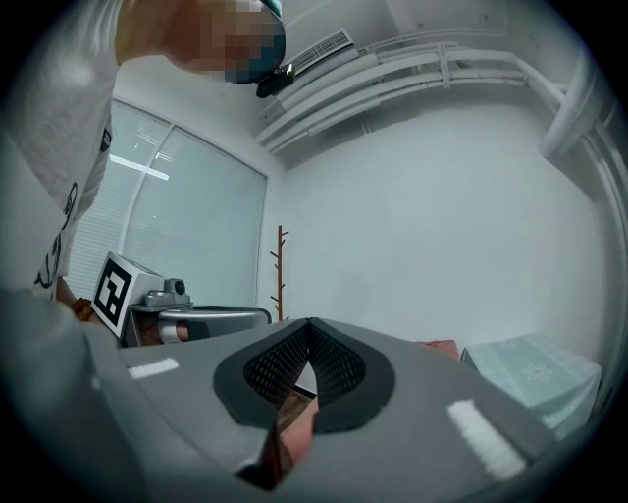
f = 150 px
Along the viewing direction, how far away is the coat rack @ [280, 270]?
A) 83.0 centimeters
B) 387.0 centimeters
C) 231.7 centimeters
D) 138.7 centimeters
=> D
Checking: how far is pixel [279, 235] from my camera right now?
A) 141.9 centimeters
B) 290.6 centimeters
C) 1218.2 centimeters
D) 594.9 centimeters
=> A
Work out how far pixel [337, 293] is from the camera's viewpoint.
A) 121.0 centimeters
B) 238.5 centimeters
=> A
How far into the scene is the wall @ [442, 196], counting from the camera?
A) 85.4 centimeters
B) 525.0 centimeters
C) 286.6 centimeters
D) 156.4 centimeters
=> A
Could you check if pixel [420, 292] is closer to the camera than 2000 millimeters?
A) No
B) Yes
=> B
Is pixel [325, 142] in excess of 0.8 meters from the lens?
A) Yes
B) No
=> A
